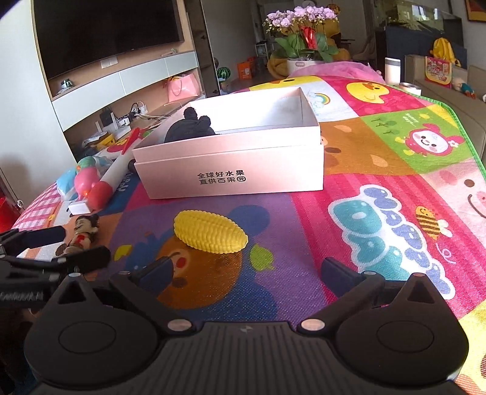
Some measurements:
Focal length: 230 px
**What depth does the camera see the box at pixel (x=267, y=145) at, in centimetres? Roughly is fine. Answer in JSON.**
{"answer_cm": 20}

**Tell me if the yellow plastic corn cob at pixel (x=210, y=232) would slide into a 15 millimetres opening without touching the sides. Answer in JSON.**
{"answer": false}

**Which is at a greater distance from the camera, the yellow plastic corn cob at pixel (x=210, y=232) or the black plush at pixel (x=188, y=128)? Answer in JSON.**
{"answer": "black plush"}

